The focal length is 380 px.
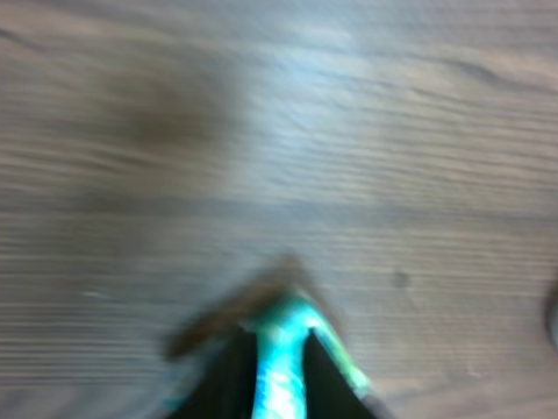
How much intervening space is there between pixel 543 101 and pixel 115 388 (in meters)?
0.24

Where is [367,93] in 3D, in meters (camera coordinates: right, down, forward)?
(0.038, -0.050, 0.162)

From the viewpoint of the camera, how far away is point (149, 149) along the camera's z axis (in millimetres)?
154

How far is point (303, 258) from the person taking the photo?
0.17m

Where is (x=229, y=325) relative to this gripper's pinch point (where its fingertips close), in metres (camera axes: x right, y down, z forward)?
(-0.021, 0.020, 0.081)

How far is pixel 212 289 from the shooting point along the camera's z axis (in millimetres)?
171

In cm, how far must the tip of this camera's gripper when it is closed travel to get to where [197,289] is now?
8.3

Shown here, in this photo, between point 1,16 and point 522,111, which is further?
point 522,111

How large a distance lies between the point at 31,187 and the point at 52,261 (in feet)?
0.10

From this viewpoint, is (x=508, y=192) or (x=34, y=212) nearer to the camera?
(x=34, y=212)

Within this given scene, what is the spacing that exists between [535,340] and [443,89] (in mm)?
146

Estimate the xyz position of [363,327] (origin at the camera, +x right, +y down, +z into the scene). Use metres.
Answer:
(0.042, 0.058, 0.187)

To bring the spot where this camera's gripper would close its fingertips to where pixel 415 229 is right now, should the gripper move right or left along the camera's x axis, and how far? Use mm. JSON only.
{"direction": "right", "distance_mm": 67}

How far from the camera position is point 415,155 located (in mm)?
172

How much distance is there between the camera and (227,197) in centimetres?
16.3

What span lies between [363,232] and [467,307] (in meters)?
0.07

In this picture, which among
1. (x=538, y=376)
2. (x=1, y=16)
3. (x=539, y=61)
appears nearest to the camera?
(x=1, y=16)

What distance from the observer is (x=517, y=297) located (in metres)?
0.20

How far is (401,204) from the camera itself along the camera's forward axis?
17.6 centimetres

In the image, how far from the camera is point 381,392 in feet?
0.65

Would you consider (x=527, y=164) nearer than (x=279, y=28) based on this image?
No

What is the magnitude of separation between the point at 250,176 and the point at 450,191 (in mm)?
94

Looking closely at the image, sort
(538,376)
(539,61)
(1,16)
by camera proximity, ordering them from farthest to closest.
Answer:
(538,376), (539,61), (1,16)

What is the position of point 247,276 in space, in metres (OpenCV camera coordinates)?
(-0.015, 0.030, 0.172)

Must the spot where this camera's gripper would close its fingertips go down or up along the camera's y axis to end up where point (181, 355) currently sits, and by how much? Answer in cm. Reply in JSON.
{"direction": "down", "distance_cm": 3.5}

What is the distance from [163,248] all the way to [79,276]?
0.123ft

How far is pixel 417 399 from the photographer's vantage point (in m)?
0.20
